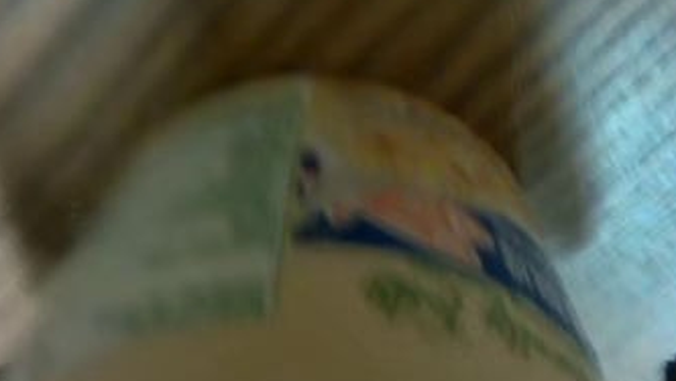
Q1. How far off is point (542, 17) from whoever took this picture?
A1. 8.9 cm.

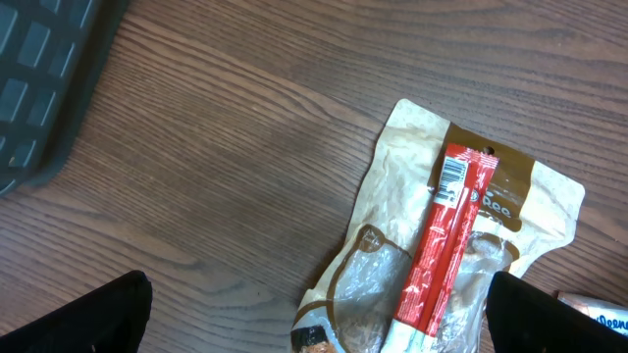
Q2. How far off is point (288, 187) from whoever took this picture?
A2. 25.8 cm.

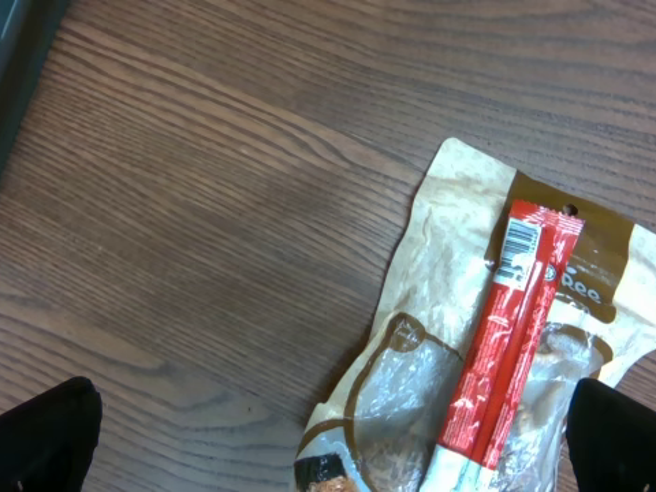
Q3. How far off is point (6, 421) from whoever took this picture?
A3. 7.0 cm.

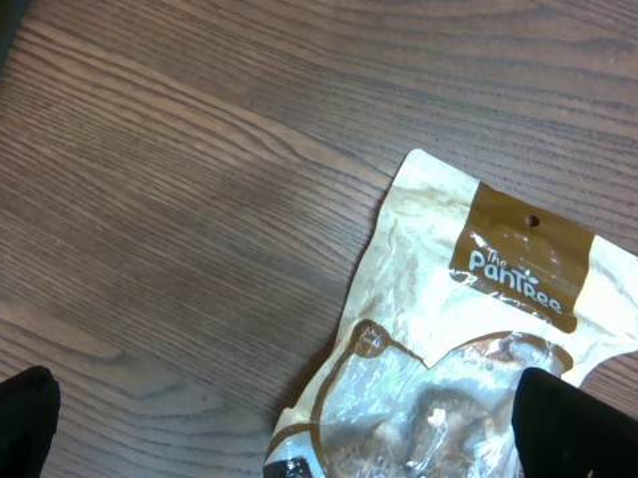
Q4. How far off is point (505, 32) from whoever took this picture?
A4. 26.3 cm.

